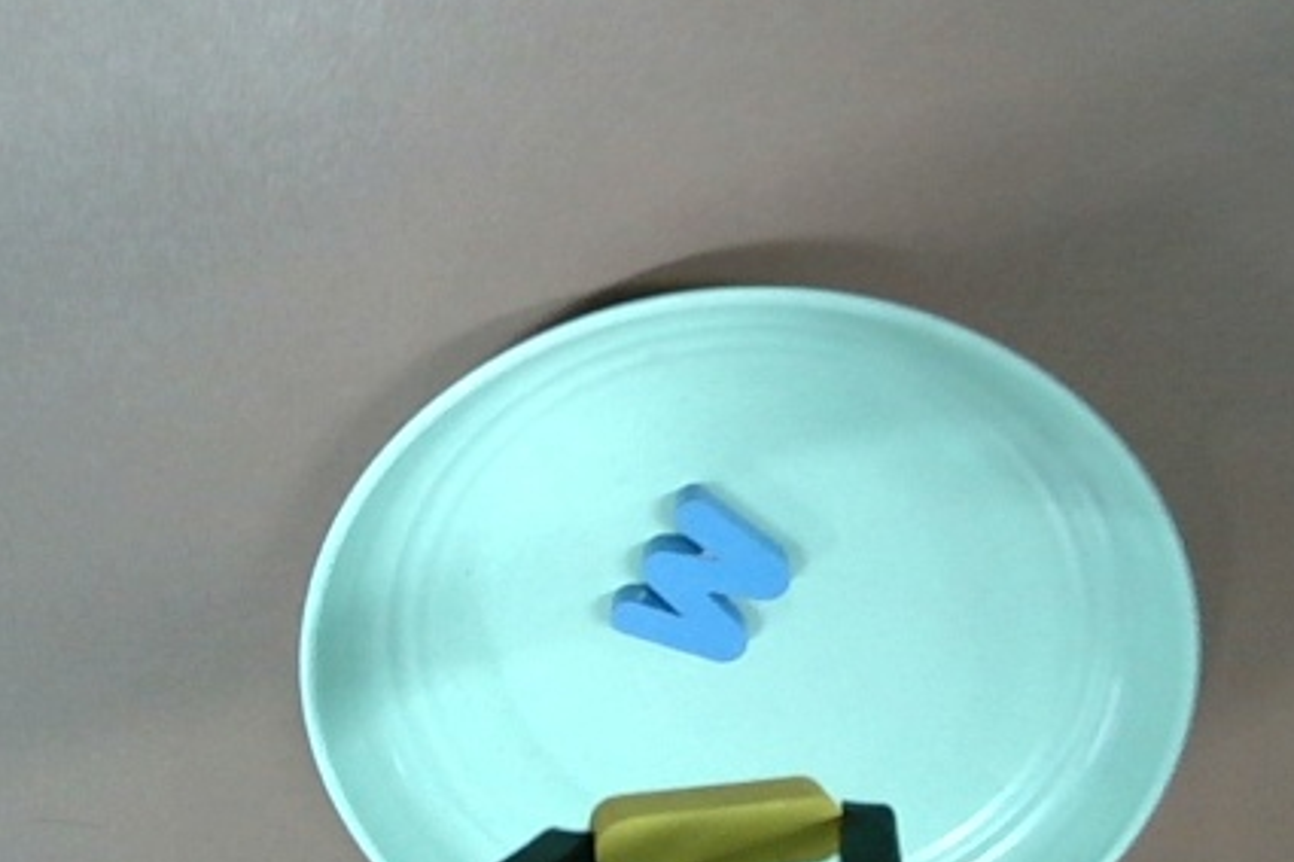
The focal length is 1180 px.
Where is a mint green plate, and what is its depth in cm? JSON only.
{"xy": [972, 659], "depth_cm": 28.9}
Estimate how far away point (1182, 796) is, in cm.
31.9
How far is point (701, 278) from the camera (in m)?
0.250
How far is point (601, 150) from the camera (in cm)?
23.7
